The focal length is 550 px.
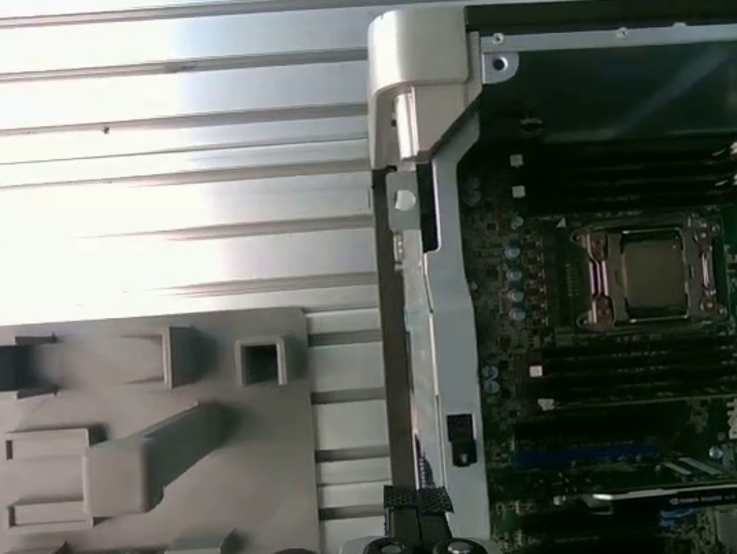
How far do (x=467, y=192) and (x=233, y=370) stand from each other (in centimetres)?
19.6

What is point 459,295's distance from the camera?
0.21 meters

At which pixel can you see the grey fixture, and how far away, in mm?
(152,446), 235 mm

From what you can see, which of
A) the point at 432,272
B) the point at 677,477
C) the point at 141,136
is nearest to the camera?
the point at 432,272

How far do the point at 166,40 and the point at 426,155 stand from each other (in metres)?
0.27

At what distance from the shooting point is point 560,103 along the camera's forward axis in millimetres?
301

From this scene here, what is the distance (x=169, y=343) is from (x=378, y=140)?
0.17 meters

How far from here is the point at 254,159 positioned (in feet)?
1.26

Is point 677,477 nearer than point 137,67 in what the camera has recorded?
Yes

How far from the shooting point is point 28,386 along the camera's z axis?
361 mm

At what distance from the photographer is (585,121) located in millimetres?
335

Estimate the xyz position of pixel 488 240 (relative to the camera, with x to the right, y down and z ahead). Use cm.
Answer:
(7.9, -2.4, 35.9)

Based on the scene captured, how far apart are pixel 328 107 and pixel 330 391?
7.77 inches

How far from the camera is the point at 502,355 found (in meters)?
0.35

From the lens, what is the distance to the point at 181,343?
0.35 meters

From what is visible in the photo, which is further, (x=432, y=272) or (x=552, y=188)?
(x=552, y=188)

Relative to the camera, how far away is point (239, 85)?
0.39 m

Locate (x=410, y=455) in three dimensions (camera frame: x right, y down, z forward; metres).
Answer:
(0.027, 0.117, 0.348)
